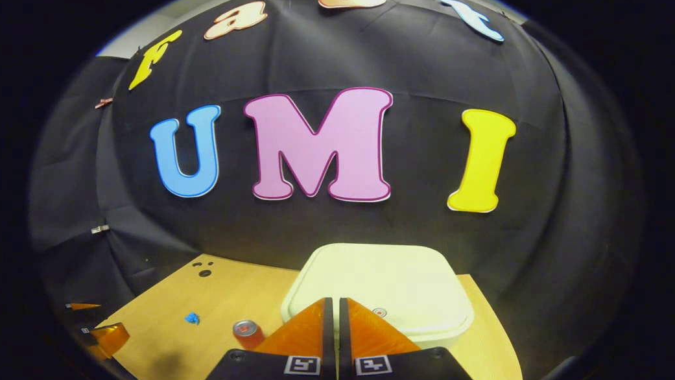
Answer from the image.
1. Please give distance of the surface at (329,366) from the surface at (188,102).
That's roughly 70.9 cm.
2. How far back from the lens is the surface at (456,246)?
The camera is 50.5 cm from the surface at (456,246).
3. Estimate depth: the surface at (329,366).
The camera is 5.8 cm from the surface at (329,366).
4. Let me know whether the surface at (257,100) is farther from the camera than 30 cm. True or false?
true
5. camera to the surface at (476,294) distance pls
Maybe 43.9 cm.
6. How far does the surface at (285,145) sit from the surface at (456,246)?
The distance is about 54.7 cm.
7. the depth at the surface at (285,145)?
Its depth is about 47.2 cm.
